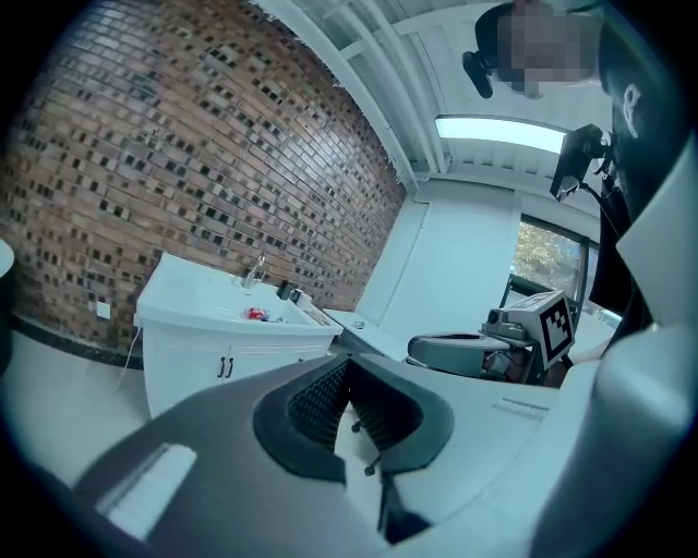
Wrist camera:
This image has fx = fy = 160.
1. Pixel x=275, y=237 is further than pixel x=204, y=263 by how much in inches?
10.8 inches
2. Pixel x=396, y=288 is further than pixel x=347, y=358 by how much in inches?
67.3 inches
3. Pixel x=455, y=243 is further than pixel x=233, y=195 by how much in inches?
31.8 inches
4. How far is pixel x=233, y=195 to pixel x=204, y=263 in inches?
16.3 inches
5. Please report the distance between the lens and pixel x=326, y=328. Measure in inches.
36.2 inches
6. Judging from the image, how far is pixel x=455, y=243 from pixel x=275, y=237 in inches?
67.1 inches
